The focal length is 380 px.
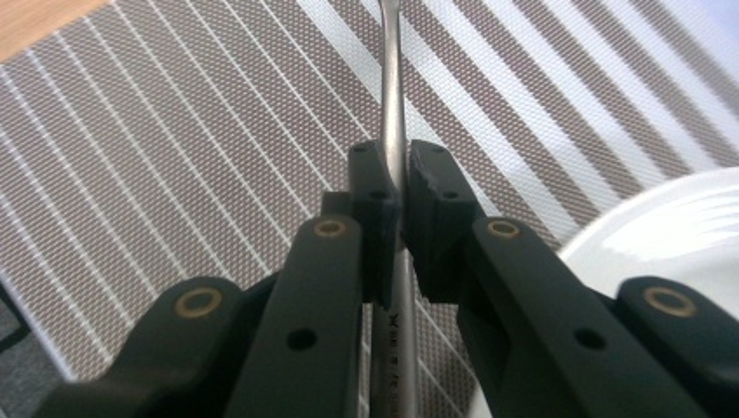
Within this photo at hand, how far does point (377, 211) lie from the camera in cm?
8.5

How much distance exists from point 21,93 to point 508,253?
19.1 cm

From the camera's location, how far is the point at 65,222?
0.143 m

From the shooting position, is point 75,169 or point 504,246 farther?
point 75,169

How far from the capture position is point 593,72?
0.168 m

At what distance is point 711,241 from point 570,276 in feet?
0.315

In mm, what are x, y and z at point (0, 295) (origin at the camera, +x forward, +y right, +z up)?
(138, -135, -31)

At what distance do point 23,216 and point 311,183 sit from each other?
10.9cm

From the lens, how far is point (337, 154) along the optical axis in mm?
154

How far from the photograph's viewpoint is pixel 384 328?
0.094 metres

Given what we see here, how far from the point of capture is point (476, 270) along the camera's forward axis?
0.077 m

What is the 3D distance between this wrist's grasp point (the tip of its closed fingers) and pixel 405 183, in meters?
0.006

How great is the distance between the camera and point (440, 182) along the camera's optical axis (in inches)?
3.58

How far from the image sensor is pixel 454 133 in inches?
6.25

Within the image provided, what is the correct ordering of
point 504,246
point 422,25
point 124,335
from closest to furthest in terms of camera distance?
point 504,246
point 124,335
point 422,25

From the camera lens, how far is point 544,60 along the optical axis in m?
0.167

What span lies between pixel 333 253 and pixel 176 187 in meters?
0.103

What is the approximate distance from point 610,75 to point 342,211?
0.493 feet

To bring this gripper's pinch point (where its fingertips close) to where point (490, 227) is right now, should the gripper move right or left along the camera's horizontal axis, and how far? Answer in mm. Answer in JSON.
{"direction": "right", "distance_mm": 21}

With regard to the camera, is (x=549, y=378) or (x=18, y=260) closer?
(x=549, y=378)

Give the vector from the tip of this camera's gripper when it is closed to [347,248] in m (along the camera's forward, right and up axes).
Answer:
(-0.033, -0.009, -0.012)

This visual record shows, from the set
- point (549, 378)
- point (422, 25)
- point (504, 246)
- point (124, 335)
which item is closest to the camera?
point (549, 378)

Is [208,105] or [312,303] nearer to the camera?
[312,303]

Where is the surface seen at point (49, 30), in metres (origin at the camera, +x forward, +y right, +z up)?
(0.156, -0.132, 0.074)

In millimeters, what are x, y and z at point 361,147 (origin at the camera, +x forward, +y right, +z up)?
(110, -2, 18)

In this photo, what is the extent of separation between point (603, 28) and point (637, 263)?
0.115 metres

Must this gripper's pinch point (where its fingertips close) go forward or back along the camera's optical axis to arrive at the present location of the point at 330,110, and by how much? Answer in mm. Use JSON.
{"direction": "forward", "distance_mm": 49}
